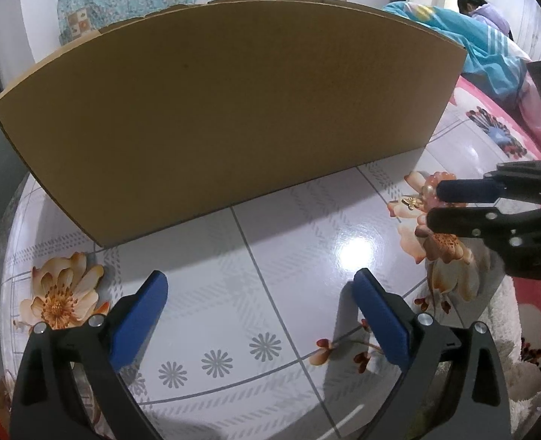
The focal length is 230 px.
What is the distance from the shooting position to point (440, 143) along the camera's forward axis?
19.2cm

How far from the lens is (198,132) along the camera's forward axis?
0.291 feet

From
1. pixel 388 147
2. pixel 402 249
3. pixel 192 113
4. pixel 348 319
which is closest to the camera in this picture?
pixel 192 113

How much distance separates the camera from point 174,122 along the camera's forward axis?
8.0cm

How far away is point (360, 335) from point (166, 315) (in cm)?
10.1

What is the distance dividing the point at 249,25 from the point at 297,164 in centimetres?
8.7

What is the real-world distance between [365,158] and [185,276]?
0.15 meters

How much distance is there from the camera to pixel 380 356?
0.10 m

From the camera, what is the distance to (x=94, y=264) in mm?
116

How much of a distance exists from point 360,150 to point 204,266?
0.13 meters

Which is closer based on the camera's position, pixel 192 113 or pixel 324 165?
pixel 192 113

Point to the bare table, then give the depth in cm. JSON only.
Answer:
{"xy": [221, 271], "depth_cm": 12.1}

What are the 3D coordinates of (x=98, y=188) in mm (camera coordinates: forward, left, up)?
(87, 82, 14)

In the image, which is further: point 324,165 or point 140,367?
point 324,165

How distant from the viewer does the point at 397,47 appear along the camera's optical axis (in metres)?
0.08

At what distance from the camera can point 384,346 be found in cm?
7.2

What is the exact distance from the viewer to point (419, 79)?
0.11 meters

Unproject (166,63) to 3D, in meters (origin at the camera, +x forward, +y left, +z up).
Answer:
(0.059, 0.034, 0.052)
